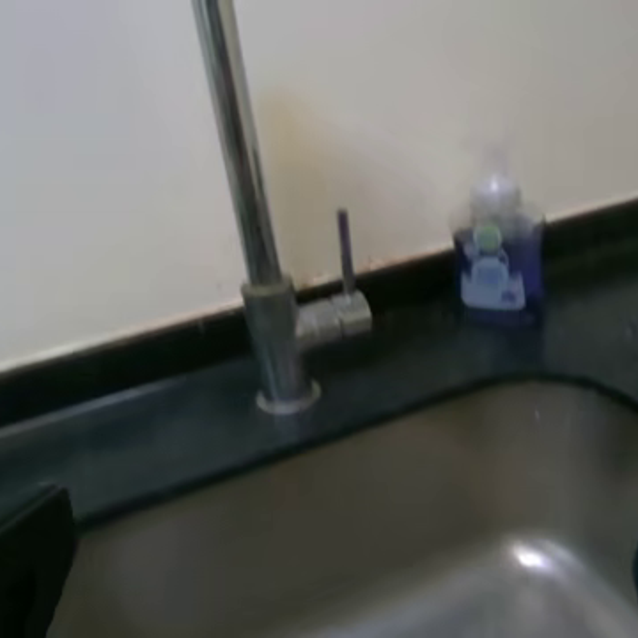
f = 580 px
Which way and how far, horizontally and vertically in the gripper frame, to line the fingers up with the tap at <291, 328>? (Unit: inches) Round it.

Left by 2 inches and down by 5 inches.

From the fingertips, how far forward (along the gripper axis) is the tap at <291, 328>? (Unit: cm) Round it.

30 centimeters.

